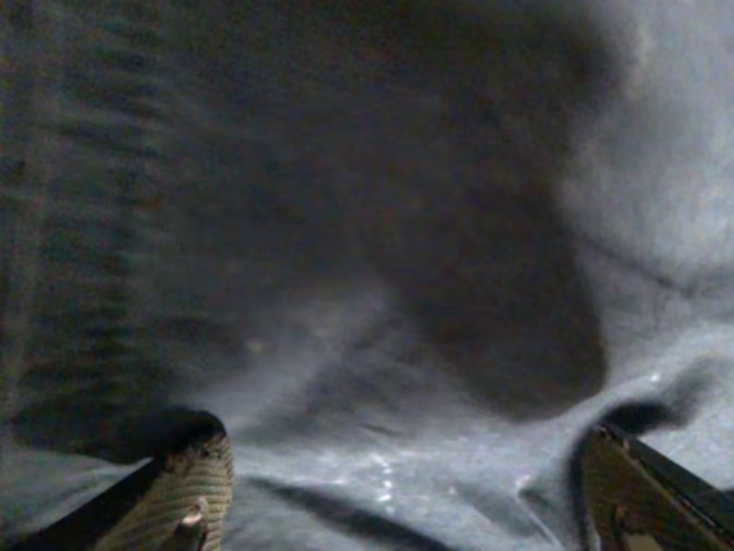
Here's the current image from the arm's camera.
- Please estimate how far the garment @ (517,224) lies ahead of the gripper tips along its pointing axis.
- About 3.0 cm.
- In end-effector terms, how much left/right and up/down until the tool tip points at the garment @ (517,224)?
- 2.4 cm to the right and 3.5 cm up in the gripper's own frame.
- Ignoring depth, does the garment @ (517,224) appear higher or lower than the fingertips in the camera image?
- In the camera image, the garment @ (517,224) appears higher than the fingertips.
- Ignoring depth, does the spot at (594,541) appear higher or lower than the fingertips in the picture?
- The spot at (594,541) is lower in the picture.
